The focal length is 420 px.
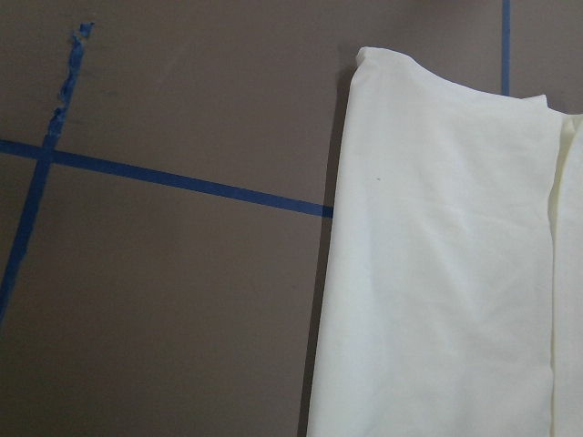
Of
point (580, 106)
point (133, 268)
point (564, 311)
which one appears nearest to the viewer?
point (133, 268)

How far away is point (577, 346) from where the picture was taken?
1.314 feet

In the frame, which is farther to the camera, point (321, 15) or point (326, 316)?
point (321, 15)

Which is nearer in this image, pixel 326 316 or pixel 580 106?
pixel 326 316

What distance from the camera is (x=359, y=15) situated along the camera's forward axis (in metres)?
0.41

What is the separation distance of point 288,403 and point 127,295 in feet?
0.48

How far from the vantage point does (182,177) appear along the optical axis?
33.6 centimetres

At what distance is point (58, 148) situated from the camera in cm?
31.7

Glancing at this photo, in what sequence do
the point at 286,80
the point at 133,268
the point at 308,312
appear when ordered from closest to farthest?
1. the point at 133,268
2. the point at 308,312
3. the point at 286,80

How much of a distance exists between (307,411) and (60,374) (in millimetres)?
179

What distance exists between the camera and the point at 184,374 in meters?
0.31

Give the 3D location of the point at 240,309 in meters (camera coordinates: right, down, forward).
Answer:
(-0.040, 0.069, 0.327)

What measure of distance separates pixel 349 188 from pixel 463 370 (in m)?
0.19

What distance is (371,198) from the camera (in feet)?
1.23

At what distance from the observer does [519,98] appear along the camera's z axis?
1.460ft

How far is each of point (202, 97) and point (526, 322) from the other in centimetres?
35.2

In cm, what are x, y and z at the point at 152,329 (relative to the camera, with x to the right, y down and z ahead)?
(-10.2, 7.9, 30.9)

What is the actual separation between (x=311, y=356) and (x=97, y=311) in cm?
16.4

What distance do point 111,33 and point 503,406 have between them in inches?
18.02

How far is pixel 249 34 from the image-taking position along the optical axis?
0.38 m

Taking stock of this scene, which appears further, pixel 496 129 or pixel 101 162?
pixel 496 129

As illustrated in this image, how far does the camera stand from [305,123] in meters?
0.37

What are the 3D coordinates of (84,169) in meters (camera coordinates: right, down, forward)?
(-0.156, -0.039, 0.318)
